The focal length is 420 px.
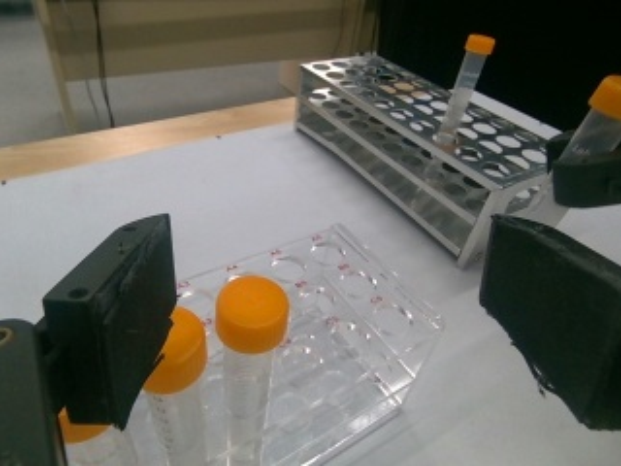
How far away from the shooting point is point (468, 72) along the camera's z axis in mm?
359

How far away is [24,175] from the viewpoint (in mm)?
376

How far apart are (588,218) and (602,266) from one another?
0.38m

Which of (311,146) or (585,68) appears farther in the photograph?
(585,68)

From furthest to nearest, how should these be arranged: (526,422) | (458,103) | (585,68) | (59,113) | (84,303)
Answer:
1. (59,113)
2. (585,68)
3. (458,103)
4. (526,422)
5. (84,303)

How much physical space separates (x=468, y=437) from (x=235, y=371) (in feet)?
0.51

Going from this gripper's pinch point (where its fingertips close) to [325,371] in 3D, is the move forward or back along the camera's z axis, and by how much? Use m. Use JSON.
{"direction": "forward", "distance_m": 0.048}

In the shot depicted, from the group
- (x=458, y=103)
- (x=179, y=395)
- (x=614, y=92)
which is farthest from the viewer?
(x=458, y=103)

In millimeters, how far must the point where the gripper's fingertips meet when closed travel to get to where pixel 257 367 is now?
39

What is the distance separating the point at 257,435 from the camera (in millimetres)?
144

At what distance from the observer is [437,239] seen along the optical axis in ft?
1.12

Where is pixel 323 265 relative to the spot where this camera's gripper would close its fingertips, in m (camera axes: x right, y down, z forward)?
(0.002, 0.009, 0.091)

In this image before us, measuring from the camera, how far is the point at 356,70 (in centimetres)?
41.6

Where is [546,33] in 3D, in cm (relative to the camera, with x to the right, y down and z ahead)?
(56.9, -48.2, 104.8)

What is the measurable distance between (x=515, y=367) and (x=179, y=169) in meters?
0.30

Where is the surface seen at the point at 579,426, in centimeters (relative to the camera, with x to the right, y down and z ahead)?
(14.3, 10.4, 23.3)

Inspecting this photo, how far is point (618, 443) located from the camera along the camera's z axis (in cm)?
22.9

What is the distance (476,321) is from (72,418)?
264mm

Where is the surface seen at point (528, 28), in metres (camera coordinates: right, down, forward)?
(0.543, -0.512, 1.079)

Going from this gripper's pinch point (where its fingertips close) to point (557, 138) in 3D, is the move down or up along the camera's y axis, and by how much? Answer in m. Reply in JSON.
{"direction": "up", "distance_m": 0.050}

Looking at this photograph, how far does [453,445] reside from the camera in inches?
8.51

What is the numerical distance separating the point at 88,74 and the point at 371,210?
1.36 metres

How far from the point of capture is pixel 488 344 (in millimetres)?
269

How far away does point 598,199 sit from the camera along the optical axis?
0.18 meters

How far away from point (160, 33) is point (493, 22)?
1032 millimetres

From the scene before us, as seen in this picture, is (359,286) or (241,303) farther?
(359,286)

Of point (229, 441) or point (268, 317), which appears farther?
point (229, 441)
